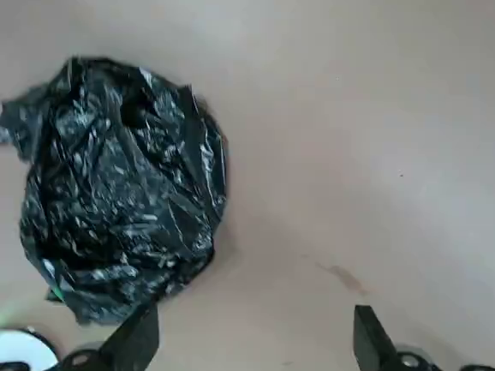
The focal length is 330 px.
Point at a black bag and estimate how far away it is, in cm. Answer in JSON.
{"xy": [124, 152], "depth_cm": 42.1}
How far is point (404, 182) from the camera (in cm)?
50.7
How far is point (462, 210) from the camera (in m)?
0.518
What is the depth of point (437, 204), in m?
0.516
